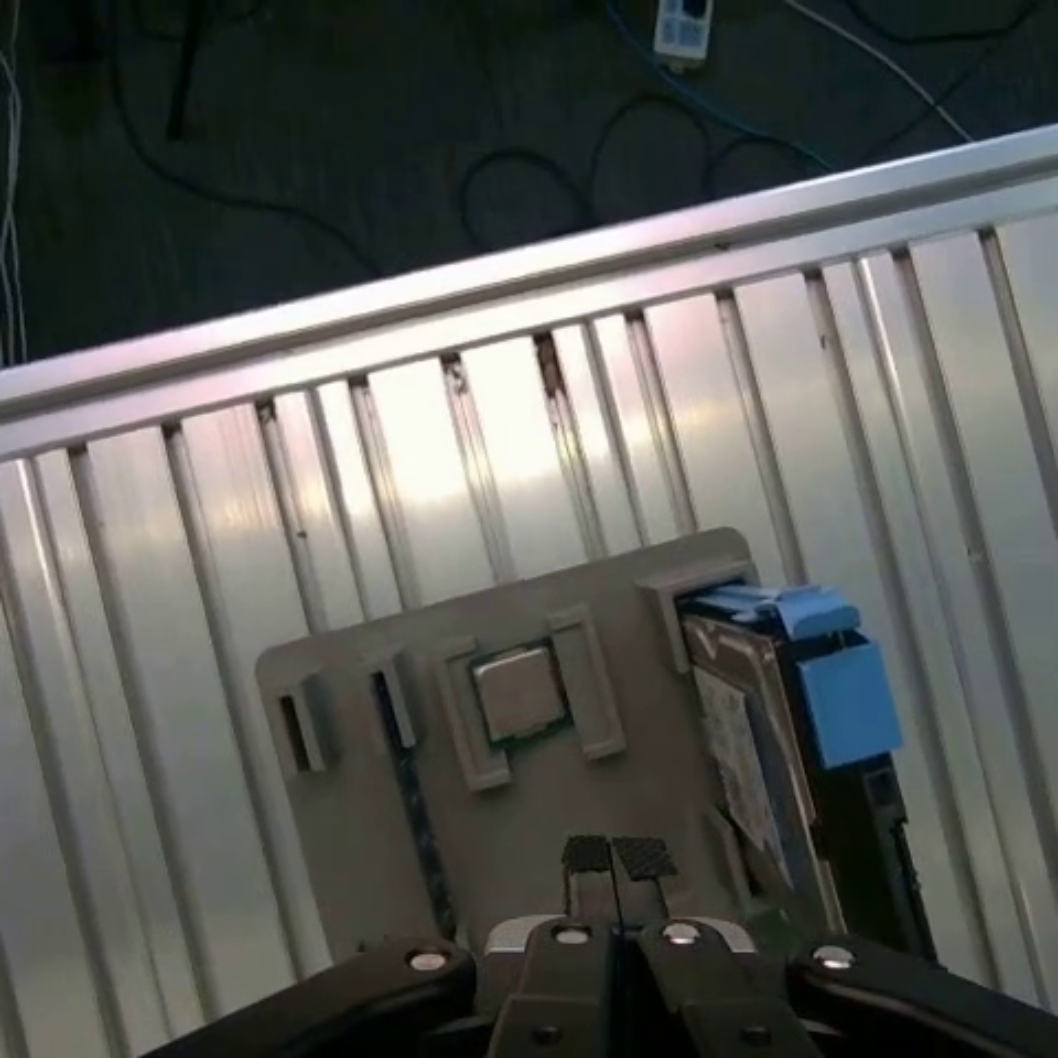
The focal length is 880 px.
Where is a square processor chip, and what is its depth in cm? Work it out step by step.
Location: (514, 693)
Opposite edges: (508, 653), (532, 734)
Size in pixels = sqrt((532 - 508)**2 + (734 - 653)**2) = 84 px
True size ~ 3.3 cm
Distance = focal length * true size / size in pixels = 880 * 3.3 / 84 = 34.6 cm
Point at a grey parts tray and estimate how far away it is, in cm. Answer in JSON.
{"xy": [351, 860], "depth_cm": 35.2}
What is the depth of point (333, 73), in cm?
121.6
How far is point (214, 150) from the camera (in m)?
1.211
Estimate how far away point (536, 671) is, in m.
0.350
